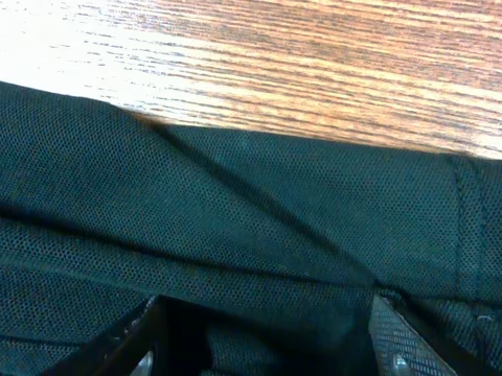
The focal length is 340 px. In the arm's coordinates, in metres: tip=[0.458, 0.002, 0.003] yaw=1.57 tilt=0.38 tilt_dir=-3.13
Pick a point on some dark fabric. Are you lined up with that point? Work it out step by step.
Dark fabric: at (257, 225)
Spot straight below the gripper: (278, 304)
Gap right in the image: about -0.006 m
Gap up in the image: about 0.023 m
Image right, in the arm's axes = (cos(yaw), sin(yaw)) = (cos(1.57), sin(1.57)) = (0.001, 1.000)
Image up, in the arm's axes = (-sin(yaw), cos(yaw)) = (-1.000, 0.001)
Move = gap right * image right + gap up * image up = -0.006 * (0.001, 1.000) + 0.023 * (-1.000, 0.001) = (-0.023, -0.006) m
Target = tip + move = (0.458, 0.002) + (-0.023, -0.006) = (0.435, -0.004) m
Distance to move = sqrt((-0.023)^2 + (-0.006)^2) = 0.024 m
Lined up (within 0.02 m)? 0.024 >= 0.02, so no
